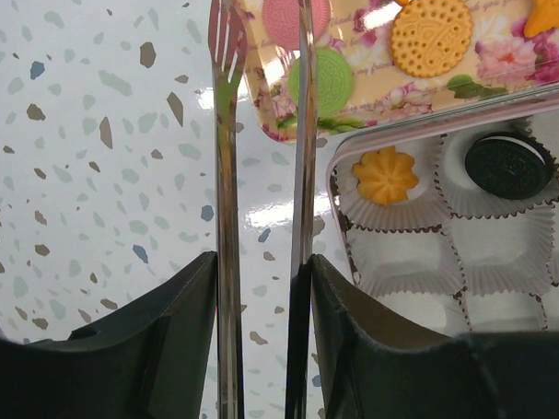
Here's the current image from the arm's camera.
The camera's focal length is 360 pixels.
If this photo were printed on thin paper, held up to a light and viewed from the back, on which side would the black cookie @ column 509, row 165 be: left or right?
=> left
If a divider were set up midway between the orange cookie @ column 434, row 27 and the pink cookie @ column 280, row 4, which compartment would the pink cookie @ column 280, row 4 end up in, from the camera's view: right or left?
=> left
Swiping the black cookie @ column 509, row 165 toward the gripper: left or right, from the camera's view?
=> left
The orange cookie @ column 434, row 27 lands on which side, left or right, if the image is flipped top-to-bottom?
=> right
After turning the picture upside down, would the black cookie @ column 509, row 165 end up nearer the top edge than the orange cookie @ column 434, row 27?
=> yes
Say the floral tray @ column 503, row 64 is blown leftward. Does it drift toward the edge or the middle of the image?
=> the middle
